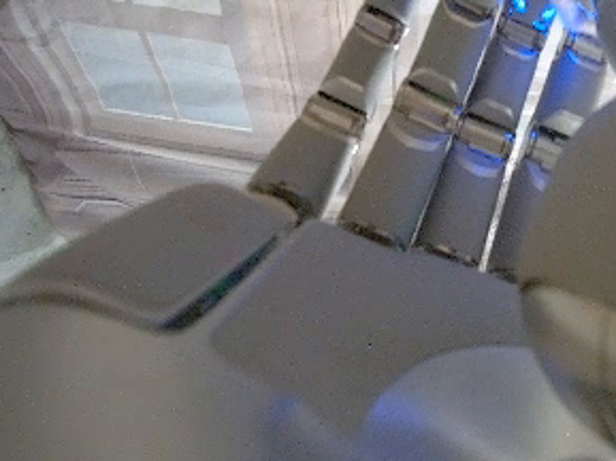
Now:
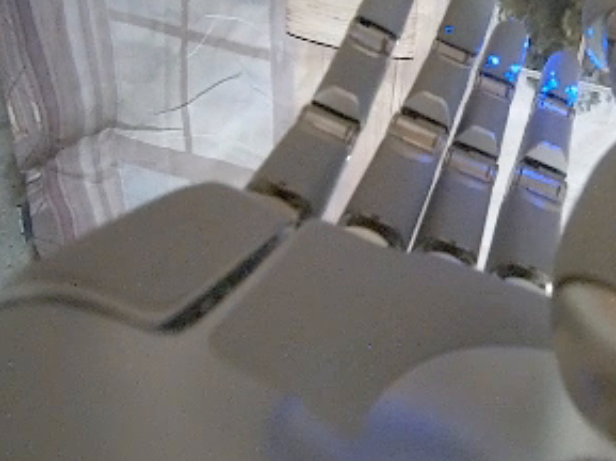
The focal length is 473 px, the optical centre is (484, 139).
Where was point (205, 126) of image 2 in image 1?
out of view
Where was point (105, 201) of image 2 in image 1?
[59, 64]
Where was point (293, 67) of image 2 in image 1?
out of view
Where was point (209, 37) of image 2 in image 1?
out of view
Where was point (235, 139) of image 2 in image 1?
out of view
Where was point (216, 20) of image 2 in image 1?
out of view
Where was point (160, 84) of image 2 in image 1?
out of view
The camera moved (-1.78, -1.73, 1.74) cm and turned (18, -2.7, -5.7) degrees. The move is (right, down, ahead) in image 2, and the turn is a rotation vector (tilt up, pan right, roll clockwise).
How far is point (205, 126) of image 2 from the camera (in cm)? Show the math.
In image 1: out of view, so can't triangulate
Estimated depth ≈ 46.9 cm
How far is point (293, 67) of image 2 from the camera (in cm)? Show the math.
In image 1: out of view, so can't triangulate
Estimated depth ≈ 42.9 cm
